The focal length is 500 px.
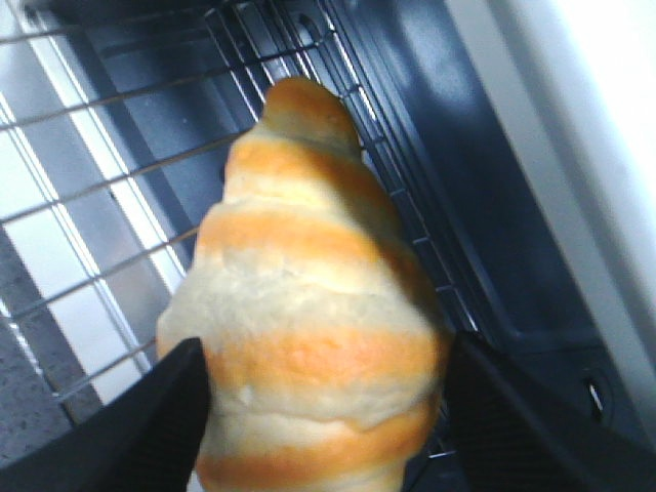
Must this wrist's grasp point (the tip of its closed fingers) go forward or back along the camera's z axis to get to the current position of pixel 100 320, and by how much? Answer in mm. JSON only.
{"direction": "forward", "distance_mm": 56}

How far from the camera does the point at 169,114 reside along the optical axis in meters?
0.207

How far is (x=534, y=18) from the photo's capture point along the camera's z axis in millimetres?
72

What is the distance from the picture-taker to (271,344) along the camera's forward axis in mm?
101

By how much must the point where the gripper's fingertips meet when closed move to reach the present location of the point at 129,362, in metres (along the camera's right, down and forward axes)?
(-0.070, 0.012, 0.057)

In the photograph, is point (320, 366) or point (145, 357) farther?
point (145, 357)

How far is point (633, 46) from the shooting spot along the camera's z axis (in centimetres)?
7.6

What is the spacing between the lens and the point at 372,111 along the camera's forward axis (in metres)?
0.292

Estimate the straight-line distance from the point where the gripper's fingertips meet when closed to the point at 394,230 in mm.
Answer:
37

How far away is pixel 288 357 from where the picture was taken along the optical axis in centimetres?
9.9

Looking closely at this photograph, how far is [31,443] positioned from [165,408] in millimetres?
137

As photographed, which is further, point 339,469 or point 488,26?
point 339,469

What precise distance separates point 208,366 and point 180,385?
0.052 ft

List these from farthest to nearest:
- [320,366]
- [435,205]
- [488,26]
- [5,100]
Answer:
[435,205]
[5,100]
[320,366]
[488,26]

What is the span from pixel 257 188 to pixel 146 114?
103 millimetres

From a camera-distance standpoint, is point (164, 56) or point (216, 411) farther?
point (164, 56)

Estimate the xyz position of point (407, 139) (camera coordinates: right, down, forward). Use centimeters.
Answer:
(4.5, -5.7, 29.9)

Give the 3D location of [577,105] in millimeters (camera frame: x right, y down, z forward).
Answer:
(36, -19, 74)

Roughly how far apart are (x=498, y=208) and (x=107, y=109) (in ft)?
0.688

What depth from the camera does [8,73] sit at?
172 mm

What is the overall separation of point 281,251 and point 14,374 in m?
0.139

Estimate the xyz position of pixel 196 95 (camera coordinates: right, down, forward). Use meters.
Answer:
(-0.059, -0.060, 0.218)

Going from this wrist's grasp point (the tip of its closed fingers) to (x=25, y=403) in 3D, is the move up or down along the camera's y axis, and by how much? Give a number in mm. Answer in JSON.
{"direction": "down", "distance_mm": 30}

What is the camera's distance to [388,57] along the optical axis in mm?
285

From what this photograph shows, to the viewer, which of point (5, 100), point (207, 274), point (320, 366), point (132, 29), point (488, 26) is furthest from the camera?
point (132, 29)

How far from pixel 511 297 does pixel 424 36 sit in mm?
161

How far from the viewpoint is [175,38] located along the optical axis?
0.218m
